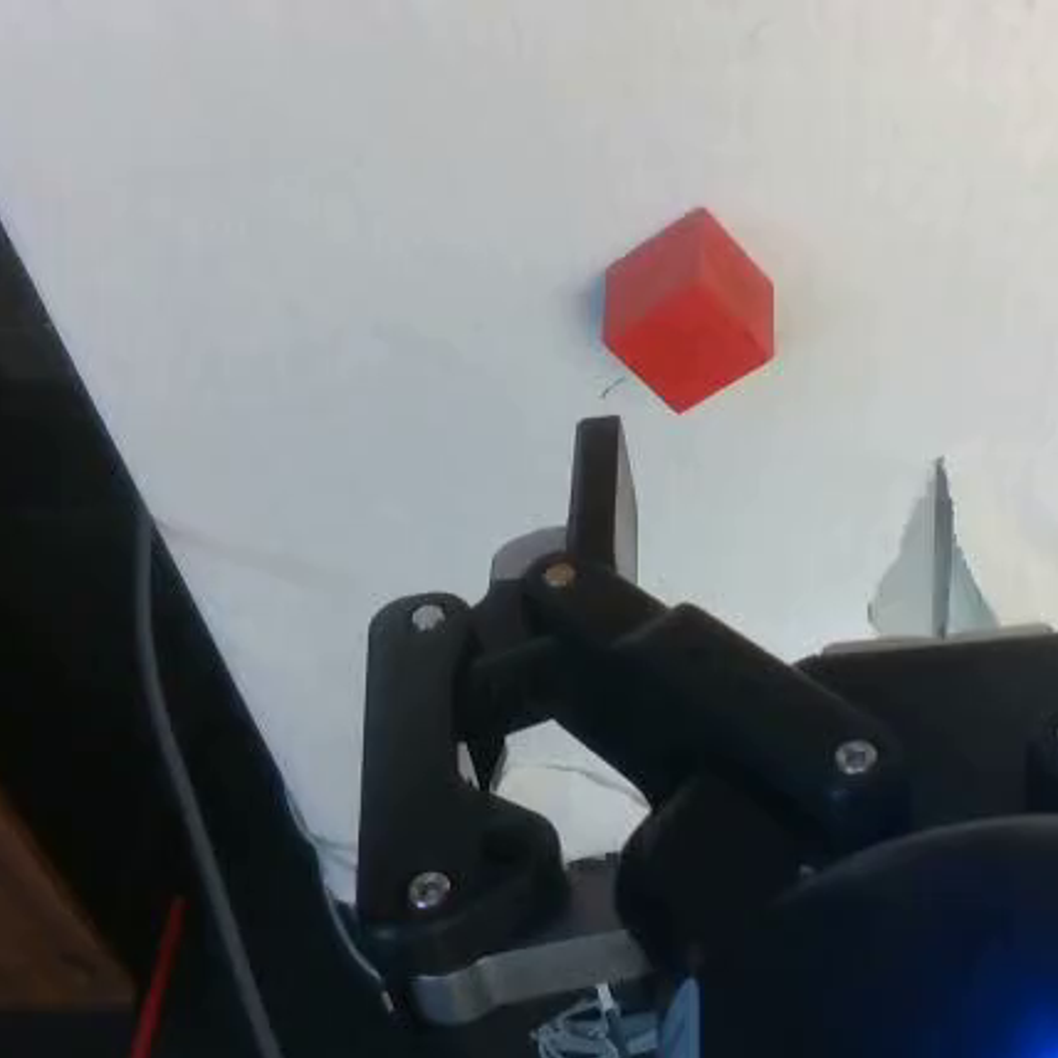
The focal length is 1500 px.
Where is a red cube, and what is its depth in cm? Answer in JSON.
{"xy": [690, 307], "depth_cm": 57.2}
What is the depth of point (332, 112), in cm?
57.3
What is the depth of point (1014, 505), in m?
0.716
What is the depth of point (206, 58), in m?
0.558
